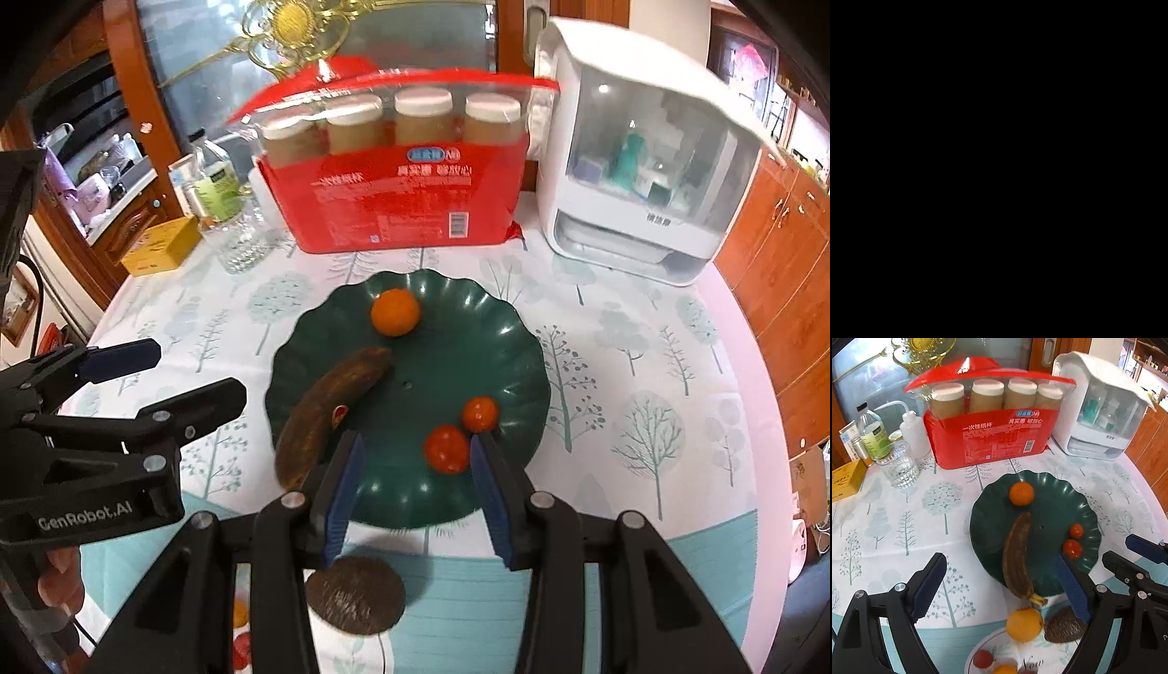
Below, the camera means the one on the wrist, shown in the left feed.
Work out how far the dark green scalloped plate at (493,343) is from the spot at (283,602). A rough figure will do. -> 27 cm.
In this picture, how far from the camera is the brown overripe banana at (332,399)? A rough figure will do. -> 24 cm.
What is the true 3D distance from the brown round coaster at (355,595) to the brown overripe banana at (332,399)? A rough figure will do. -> 14 cm.
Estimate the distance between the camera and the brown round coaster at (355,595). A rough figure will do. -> 15 cm.
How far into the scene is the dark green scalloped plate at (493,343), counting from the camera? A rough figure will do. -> 28 cm.
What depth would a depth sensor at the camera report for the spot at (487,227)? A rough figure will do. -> 35 cm.
